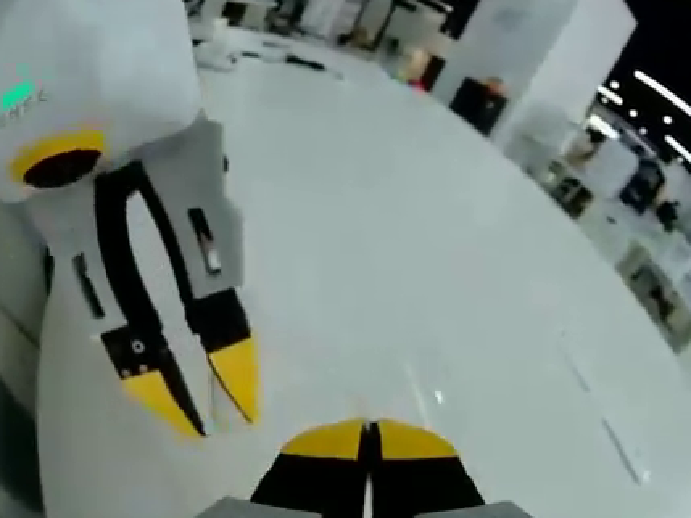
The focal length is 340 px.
Need to know the nearer one: the spot at 598,37 or the spot at 337,345.
Answer:
The spot at 337,345
What is the distance between the camera and the spot at 126,481 (m)?
Answer:
~0.146 m
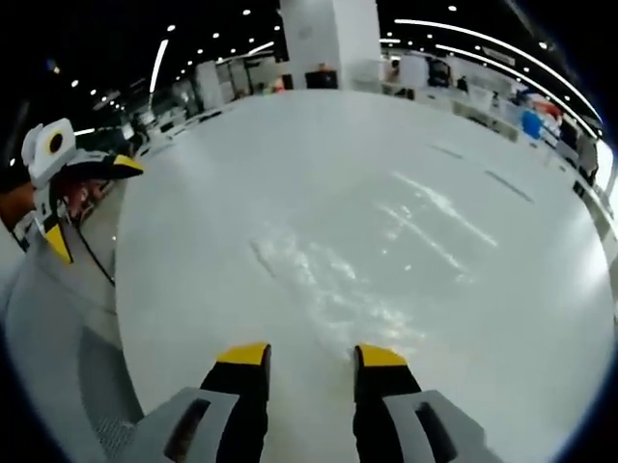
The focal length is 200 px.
Need to know the nearer one: the spot at 239,245 or the spot at 433,181.
Answer:
The spot at 239,245
What is the distance between the camera and the spot at 184,236 (m)?
Answer:
~0.219 m
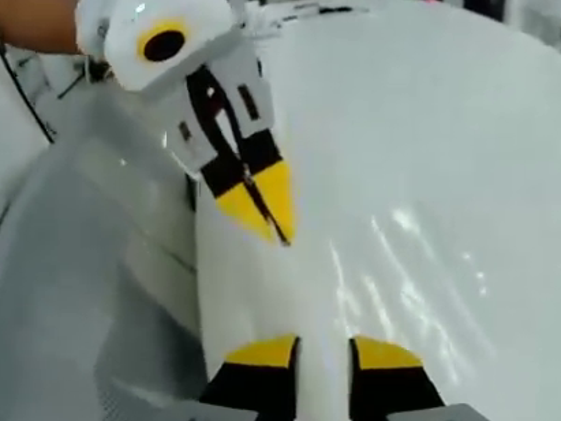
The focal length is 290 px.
Need to know the nearer one: the spot at 468,175 or the spot at 320,390.
Answer:
The spot at 320,390
What is the distance between the camera and the spot at 400,233 (m)?
Answer:
~0.210 m
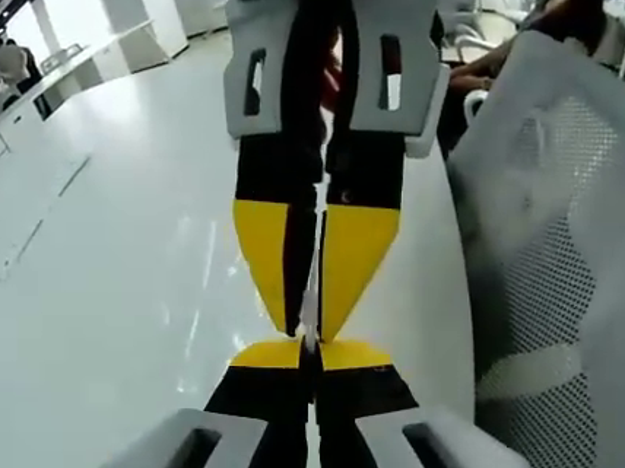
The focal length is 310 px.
Need to know the nearer one: the spot at 278,248 or the spot at 94,112.
Answer:
The spot at 278,248
What is the distance between the camera and the spot at 43,199 (m)?
Answer:
~0.405 m
